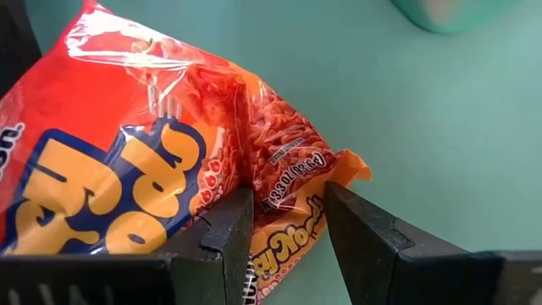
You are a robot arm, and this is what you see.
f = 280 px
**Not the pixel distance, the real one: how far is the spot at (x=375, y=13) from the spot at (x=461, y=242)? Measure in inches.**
3.9 inches

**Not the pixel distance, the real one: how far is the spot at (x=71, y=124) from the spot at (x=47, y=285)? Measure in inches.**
2.0 inches

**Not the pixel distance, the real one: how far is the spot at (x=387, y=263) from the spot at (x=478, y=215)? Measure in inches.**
2.8 inches

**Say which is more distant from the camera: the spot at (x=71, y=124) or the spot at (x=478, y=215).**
the spot at (x=478, y=215)

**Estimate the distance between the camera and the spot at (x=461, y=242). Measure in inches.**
4.2 inches

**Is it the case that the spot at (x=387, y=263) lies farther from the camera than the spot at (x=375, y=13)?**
no

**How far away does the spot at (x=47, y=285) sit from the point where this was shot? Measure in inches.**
1.4 inches

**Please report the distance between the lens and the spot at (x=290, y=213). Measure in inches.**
3.8 inches

